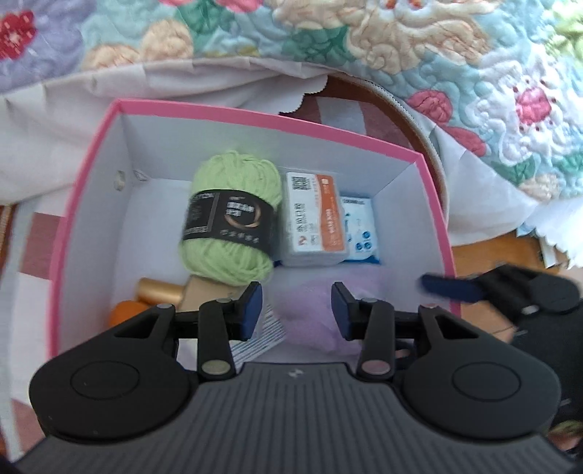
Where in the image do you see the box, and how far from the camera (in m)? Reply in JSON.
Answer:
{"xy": [255, 117], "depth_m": 0.192}

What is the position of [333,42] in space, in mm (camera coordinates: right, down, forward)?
(30, -142, 177)

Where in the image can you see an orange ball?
(124,314)

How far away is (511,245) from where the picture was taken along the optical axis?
1.474 feet

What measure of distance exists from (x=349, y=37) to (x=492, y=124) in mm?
150

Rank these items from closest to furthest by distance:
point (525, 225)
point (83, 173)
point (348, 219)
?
point (83, 173)
point (348, 219)
point (525, 225)

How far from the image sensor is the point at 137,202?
0.772 ft

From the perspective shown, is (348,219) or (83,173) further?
(348,219)

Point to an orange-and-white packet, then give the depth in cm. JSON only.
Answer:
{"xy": [315, 219], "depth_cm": 23.6}

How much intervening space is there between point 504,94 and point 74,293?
13.74 inches

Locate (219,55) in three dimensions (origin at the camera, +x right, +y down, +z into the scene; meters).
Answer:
(-0.065, -0.147, 0.198)

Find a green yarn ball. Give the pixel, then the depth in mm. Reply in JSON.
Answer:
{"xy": [233, 226], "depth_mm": 187}

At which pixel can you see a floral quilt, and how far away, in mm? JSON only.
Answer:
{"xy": [364, 44], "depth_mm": 172}

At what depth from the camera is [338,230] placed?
23.8cm

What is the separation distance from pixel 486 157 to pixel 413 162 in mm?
85

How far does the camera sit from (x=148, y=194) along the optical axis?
242 millimetres

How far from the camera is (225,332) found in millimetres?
78

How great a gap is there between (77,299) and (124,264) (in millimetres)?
86

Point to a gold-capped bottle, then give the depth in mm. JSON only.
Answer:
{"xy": [157, 292], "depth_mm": 190}

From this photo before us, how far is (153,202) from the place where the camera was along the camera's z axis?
0.242 meters

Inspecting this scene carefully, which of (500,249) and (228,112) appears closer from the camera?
(228,112)

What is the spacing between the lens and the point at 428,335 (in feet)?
0.232

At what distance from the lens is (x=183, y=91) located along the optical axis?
8.72 inches
